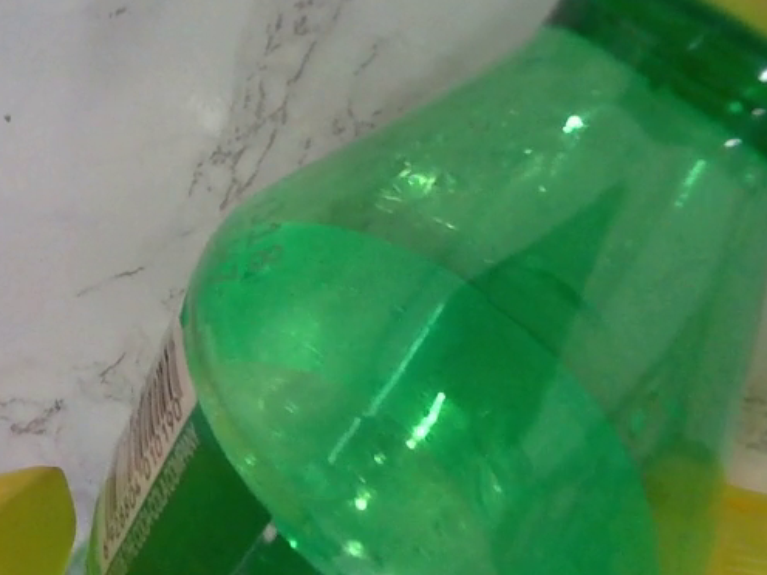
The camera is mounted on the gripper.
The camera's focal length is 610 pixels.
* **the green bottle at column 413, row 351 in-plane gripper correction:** 0.3 inches right; 1.2 inches up.
